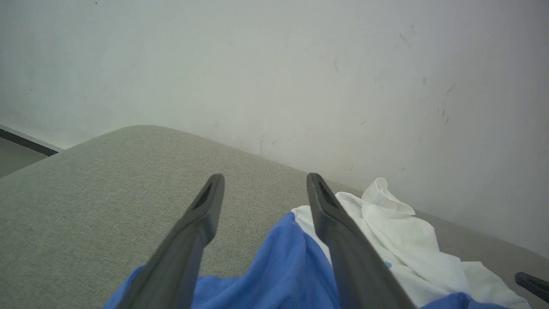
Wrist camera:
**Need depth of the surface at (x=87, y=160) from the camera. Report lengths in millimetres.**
316 mm

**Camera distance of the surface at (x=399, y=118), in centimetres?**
51.1 cm

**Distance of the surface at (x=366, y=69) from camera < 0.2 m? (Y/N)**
N

